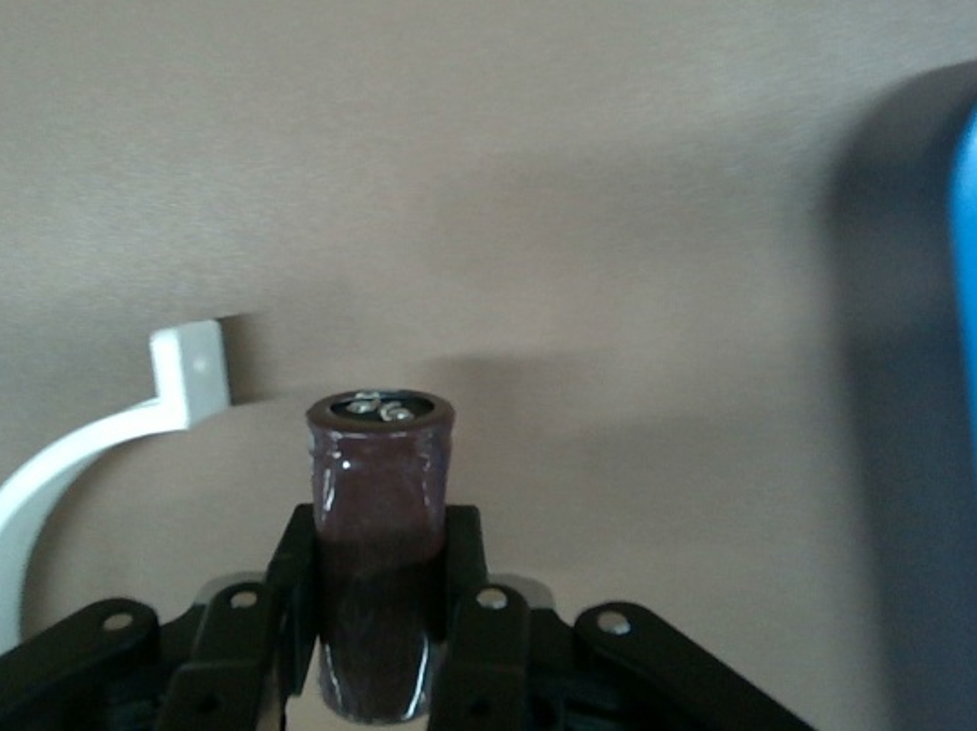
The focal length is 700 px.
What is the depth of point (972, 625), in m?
0.19
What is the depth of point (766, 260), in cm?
18.0
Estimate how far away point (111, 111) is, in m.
0.19
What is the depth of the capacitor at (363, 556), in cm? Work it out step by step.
Physical size ≈ 2.4 cm
Endpoints: (318, 556), (441, 556)
Size in pixels = 441 - 318 = 123 px
Depth = focal length · physical size / size in pixels = 700 · 2.4 / 123 = 13.7 cm
